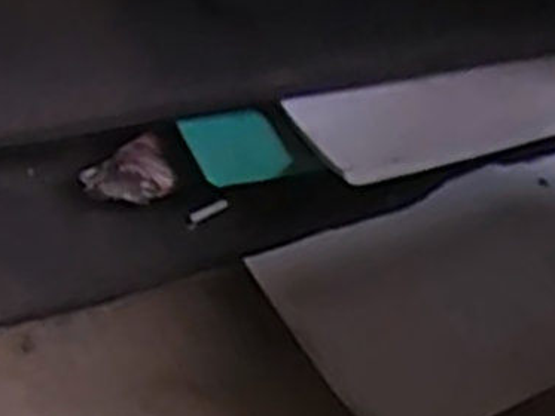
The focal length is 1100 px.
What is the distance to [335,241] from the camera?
75.9 cm

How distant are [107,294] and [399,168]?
213mm

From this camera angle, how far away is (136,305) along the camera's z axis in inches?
28.97

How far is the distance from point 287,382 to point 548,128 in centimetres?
27.0

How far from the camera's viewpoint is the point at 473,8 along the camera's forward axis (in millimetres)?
1128

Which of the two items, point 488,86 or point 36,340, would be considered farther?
point 488,86

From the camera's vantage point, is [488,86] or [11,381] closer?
[11,381]

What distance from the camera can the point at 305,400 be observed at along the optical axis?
0.68m

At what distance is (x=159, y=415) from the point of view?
68.5 centimetres

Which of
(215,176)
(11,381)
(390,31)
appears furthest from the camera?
(390,31)

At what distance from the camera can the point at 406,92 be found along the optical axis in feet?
2.63

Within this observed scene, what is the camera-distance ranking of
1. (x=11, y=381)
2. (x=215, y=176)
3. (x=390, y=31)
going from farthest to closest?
(x=390, y=31), (x=215, y=176), (x=11, y=381)

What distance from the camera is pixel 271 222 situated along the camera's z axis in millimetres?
759

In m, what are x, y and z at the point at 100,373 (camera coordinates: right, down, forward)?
(-0.113, 0.105, 0.702)

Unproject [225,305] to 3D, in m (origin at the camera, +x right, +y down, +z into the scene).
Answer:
(-0.035, 0.064, 0.728)

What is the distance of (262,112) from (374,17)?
0.34m

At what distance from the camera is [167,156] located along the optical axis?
0.77 m

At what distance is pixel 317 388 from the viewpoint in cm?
68.7

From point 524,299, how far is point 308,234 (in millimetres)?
149

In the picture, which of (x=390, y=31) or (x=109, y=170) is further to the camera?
(x=390, y=31)

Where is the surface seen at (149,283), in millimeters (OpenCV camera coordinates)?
(-87, 51, 744)

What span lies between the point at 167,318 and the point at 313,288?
0.10 meters

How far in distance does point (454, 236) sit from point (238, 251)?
15.0 cm
